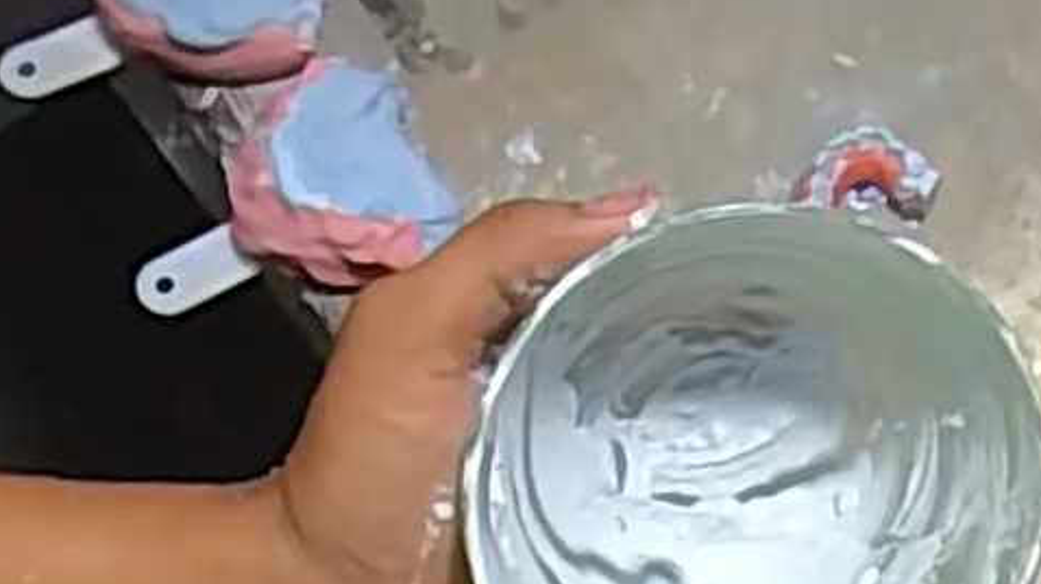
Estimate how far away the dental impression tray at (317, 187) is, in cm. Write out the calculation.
Edge pixels: (138, 301), (396, 82)
Real size ≈ 10.7 cm
Apparent size = √((396 − 138)² + (301 − 82)²) = 338 px
Focal length ≈ 1610 px
Depth = focal length × real size ÷ apparent size = 1610 × 10.7 ÷ 338 = 51.0 cm
